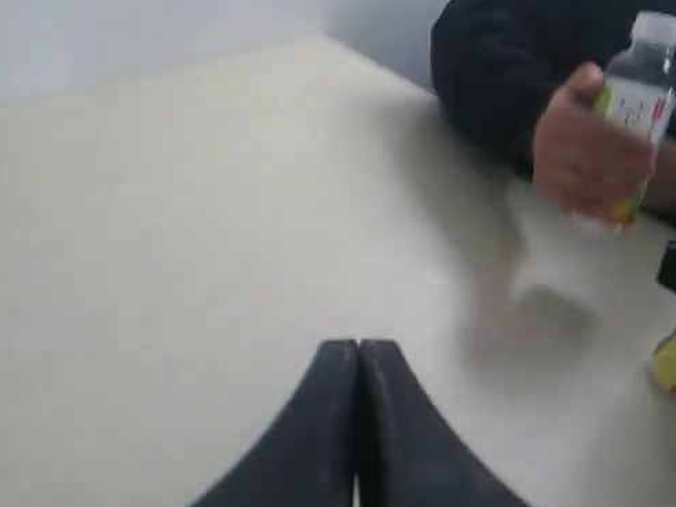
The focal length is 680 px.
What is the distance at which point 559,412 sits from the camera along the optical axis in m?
0.515

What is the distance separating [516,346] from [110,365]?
0.313 m

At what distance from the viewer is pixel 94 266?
52.4 cm

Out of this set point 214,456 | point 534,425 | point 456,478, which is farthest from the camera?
point 534,425

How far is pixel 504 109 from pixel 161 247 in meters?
0.385

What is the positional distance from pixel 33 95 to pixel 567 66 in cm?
57.8

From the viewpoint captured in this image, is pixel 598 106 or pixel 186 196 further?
pixel 186 196

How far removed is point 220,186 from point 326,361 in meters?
0.552

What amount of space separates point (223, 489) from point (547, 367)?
1.684 feet

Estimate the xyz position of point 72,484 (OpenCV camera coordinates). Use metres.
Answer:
(-0.146, 0.127, 0.392)

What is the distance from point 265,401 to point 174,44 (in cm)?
47.5

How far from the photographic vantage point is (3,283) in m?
0.491

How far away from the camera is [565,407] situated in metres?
0.521

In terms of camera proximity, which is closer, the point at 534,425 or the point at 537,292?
the point at 534,425

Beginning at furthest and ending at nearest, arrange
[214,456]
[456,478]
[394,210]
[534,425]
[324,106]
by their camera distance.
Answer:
[324,106]
[394,210]
[534,425]
[214,456]
[456,478]

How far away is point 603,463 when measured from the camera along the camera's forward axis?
48.6 centimetres

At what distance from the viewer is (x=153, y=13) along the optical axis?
0.721 metres

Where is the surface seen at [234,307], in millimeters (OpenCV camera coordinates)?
(-78, 41, 523)

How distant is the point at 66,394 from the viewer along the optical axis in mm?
435

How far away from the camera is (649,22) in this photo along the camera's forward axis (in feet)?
1.621

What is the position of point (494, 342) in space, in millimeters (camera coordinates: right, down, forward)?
(129, 72, 558)

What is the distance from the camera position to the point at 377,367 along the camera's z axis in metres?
0.104
